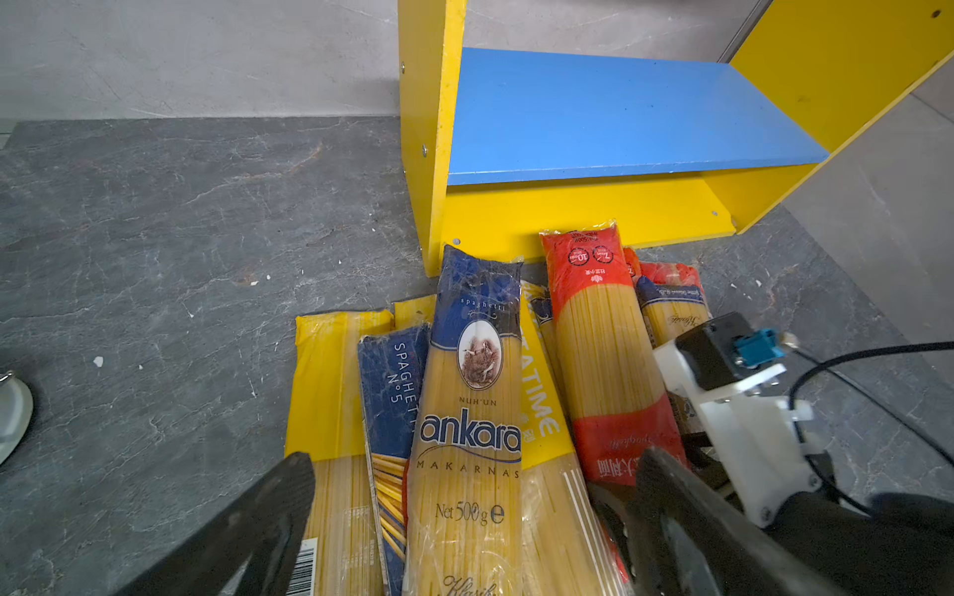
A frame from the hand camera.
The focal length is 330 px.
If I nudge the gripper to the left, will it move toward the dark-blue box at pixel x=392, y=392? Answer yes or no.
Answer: Yes.
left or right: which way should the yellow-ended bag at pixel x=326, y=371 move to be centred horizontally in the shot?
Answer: Right.
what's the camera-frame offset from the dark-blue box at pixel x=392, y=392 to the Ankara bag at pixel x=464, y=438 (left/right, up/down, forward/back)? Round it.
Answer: 6 cm to the right, 2 cm down and 3 cm back.
